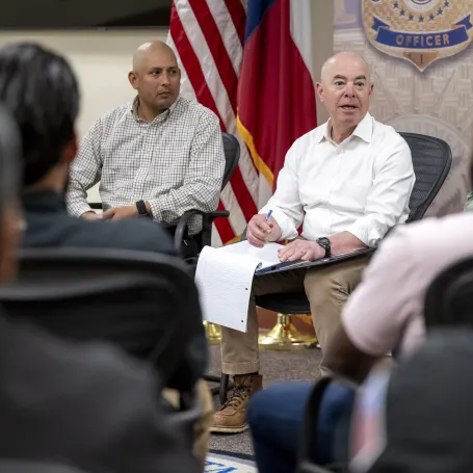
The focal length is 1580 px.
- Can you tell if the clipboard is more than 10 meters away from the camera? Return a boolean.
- False
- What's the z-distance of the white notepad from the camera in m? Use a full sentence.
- The white notepad sits 4.91 meters from the camera.
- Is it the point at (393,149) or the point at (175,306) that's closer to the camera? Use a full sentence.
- Between the point at (393,149) and the point at (175,306), the one more in the foreground is the point at (175,306).
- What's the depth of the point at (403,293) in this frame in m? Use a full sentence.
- Relative to the camera, the point at (403,293) sits at a depth of 3.34 meters.
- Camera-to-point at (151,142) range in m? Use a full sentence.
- Seen from the camera, the point at (151,142) lies at a depth of 5.53 meters.
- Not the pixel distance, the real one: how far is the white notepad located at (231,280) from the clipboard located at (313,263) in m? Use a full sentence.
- The distance of the white notepad located at (231,280) from the clipboard located at (313,263) is about 0.26 meters.
